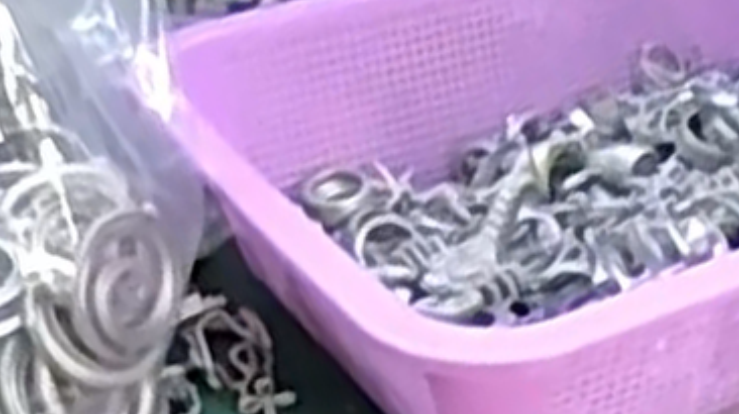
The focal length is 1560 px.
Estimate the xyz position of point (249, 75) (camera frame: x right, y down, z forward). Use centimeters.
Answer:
(-4.0, -4.4, 52.0)

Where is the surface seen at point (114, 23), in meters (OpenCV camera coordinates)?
(-0.069, -0.050, 0.424)

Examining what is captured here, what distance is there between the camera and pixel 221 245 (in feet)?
1.817

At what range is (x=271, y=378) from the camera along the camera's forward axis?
1.550 feet

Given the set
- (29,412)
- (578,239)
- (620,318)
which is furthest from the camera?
(578,239)

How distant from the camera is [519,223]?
0.484 metres

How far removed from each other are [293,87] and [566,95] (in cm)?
11.1

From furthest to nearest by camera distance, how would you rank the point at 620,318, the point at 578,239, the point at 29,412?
the point at 578,239, the point at 29,412, the point at 620,318

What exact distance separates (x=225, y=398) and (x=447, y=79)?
14.9 centimetres

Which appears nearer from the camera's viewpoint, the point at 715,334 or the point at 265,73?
the point at 715,334

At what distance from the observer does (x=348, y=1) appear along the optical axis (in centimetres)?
53.6

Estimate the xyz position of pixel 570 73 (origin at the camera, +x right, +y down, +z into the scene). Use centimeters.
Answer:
(7.5, -5.0, 57.9)

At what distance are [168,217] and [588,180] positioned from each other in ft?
0.500

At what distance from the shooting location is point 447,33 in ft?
1.809

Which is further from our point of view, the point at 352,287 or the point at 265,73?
the point at 265,73

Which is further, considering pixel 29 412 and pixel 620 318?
pixel 29 412

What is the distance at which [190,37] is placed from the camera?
509mm

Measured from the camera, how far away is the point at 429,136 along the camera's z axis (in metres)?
0.555

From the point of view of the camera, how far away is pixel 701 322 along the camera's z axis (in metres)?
0.416

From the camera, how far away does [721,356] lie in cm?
42.2

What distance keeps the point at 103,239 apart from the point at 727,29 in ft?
0.989

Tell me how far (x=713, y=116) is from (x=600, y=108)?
50 mm
